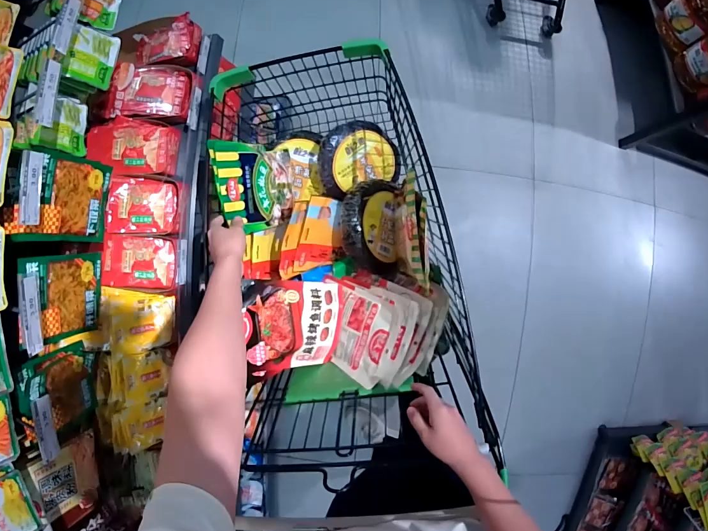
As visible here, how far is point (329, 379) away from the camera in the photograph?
0.80 m

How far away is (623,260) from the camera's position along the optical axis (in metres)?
1.54

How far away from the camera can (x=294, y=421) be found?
4.592ft

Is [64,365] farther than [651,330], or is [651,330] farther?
[651,330]

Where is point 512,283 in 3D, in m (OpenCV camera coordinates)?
(0.643, 0.057, 1.499)

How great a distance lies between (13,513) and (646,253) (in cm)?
235.5

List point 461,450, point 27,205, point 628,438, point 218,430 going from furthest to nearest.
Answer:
1. point 628,438
2. point 461,450
3. point 27,205
4. point 218,430

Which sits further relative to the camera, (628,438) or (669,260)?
(669,260)

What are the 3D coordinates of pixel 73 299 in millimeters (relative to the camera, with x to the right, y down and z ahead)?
(-487, 43, 552)

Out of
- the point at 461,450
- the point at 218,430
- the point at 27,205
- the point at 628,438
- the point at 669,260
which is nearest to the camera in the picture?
the point at 218,430

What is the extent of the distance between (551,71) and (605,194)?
617 millimetres

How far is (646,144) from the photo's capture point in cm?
146.8

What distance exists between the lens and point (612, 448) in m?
1.38

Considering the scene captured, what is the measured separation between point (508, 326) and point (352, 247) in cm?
95.7

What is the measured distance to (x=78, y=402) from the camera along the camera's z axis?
0.59 m

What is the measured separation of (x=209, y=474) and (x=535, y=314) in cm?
150.8

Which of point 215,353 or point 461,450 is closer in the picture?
point 215,353

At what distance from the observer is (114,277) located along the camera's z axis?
2.620 feet

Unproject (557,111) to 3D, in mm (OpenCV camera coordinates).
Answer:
(912, -718, 1495)

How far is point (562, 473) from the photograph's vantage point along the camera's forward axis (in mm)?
1580

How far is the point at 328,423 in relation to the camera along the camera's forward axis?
1.40 m

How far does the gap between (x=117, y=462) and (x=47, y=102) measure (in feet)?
2.90

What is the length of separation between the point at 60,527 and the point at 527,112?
2084 millimetres
